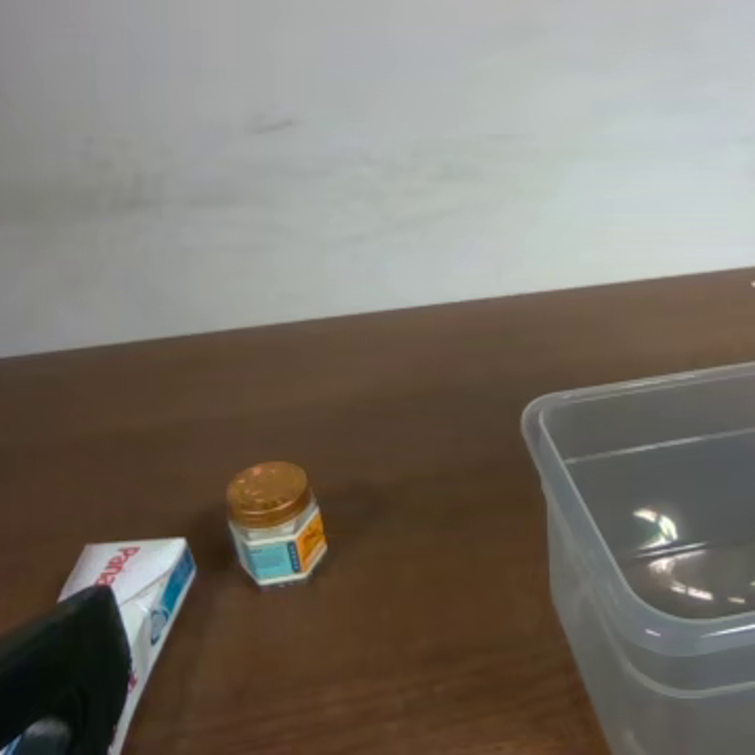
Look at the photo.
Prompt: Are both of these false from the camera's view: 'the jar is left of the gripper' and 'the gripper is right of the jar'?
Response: No.

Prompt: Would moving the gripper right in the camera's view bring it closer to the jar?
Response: No.

